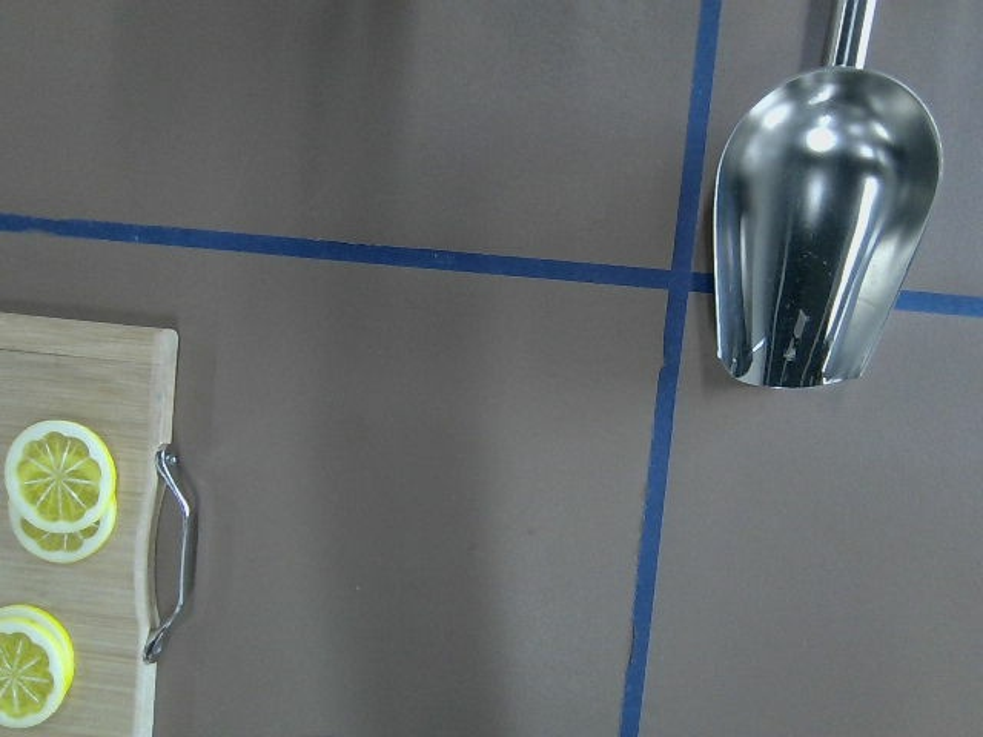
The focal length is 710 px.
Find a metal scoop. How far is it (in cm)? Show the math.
Pixel: (831, 168)
Endpoints: (755, 382), (866, 71)
Span in pixels = sqrt((866 - 755)^2 + (382 - 71)^2) = 330 px
Actual span ≈ 14.8 cm
Depth = focal length * actual span / span in pixels = 710 * 14.8 / 330 = 31.8 cm
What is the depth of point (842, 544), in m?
0.367
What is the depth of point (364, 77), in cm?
37.0
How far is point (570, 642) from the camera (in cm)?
38.0
